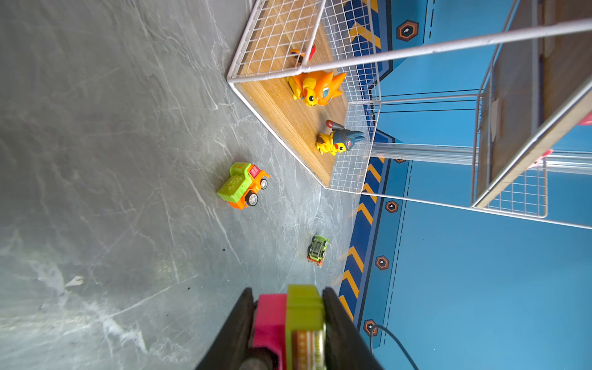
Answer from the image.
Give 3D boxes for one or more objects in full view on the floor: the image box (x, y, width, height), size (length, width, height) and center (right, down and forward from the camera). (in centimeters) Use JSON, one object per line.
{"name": "green orange toy truck", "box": [216, 162, 54, 47], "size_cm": [4.4, 3.0, 3.0], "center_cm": [-5.6, 0.1, 21.4]}

